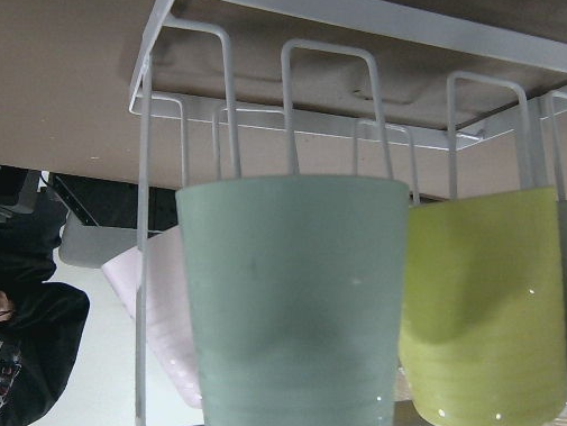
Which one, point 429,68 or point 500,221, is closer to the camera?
point 500,221

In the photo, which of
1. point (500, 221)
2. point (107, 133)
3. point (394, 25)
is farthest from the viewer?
point (107, 133)

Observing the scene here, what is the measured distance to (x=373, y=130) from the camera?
34.1cm

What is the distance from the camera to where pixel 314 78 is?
0.278 metres

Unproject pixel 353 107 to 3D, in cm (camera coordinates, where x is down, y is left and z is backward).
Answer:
(-6.5, -4.3, -32.1)

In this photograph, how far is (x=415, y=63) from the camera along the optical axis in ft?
0.850

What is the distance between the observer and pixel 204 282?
14.9 centimetres

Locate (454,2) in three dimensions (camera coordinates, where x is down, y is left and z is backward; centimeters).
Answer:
(-8.3, -6.8, -20.5)

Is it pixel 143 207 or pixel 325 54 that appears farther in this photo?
pixel 325 54

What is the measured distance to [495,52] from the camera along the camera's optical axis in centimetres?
21.8

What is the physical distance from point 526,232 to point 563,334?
0.043 metres

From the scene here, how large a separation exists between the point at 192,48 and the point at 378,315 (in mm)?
158

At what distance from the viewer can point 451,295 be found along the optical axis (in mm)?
179

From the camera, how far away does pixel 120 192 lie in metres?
0.545

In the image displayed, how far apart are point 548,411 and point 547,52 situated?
0.151 m

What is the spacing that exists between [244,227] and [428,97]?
204 mm

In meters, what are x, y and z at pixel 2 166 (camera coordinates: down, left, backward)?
(-0.045, 0.271, -0.503)

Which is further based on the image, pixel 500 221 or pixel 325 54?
pixel 325 54

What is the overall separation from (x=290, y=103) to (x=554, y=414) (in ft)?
0.480

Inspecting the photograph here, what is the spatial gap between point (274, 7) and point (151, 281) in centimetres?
12.9

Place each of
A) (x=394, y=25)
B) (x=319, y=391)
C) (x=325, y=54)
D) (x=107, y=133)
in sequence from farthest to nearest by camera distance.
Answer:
(x=107, y=133), (x=325, y=54), (x=394, y=25), (x=319, y=391)

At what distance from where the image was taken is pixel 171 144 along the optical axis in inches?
15.79

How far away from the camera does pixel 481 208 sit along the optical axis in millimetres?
173
